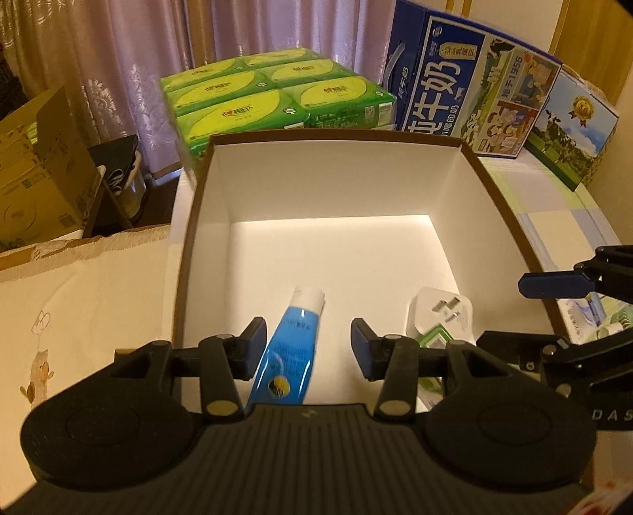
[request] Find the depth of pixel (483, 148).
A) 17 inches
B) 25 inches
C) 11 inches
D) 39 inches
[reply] A
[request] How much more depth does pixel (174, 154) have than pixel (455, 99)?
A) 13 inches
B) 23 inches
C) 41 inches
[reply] C
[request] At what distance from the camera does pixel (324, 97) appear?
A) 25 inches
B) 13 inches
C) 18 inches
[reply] B
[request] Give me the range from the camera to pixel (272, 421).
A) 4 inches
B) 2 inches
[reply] B
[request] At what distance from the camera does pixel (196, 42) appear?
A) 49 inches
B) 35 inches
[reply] B
